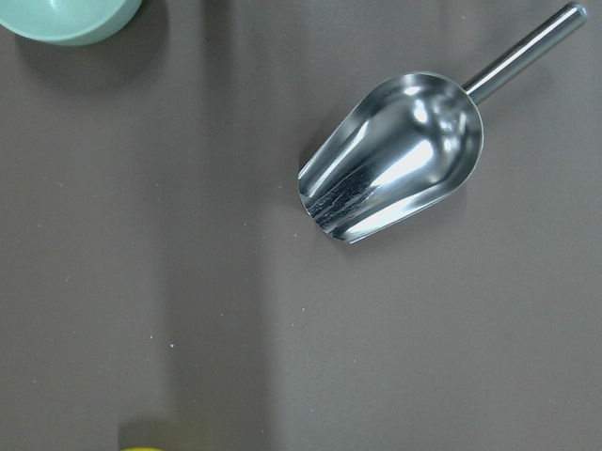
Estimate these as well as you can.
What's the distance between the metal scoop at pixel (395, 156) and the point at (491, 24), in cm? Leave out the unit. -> 14.0
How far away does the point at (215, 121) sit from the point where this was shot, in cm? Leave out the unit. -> 37.0
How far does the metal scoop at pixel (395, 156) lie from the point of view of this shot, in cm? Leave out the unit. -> 33.9
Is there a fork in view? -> No, there's no fork.
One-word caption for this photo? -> Scoop
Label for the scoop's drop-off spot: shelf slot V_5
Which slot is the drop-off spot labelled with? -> The drop-off spot is labelled shelf slot V_5.
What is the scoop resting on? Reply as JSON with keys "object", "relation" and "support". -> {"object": "scoop", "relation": "on", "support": "grey surface"}
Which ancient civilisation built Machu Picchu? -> The Inca
